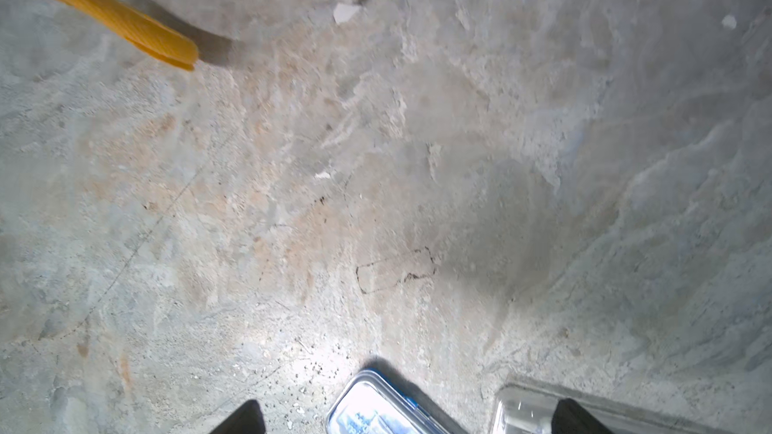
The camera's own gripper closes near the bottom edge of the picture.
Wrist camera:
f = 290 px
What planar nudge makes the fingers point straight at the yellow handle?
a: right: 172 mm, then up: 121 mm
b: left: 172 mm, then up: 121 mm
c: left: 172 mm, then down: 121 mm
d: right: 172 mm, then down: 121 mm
b
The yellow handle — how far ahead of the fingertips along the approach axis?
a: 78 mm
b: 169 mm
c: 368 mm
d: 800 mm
b
